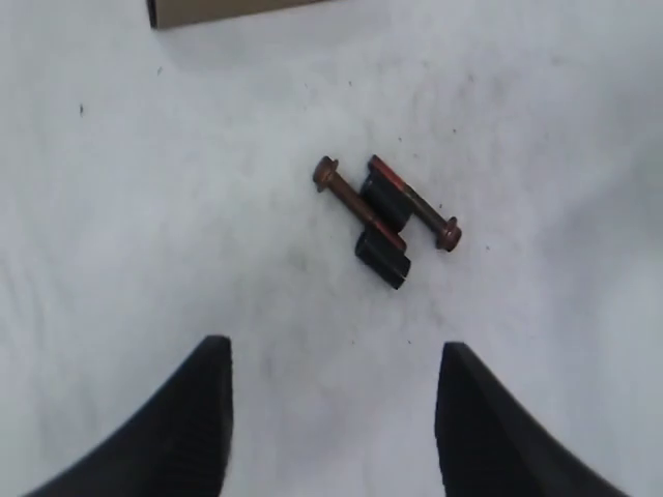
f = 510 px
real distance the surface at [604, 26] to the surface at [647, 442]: 11 inches
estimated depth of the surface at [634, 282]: 13 inches
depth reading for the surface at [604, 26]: 14 inches
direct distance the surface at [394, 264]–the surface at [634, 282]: 7 inches
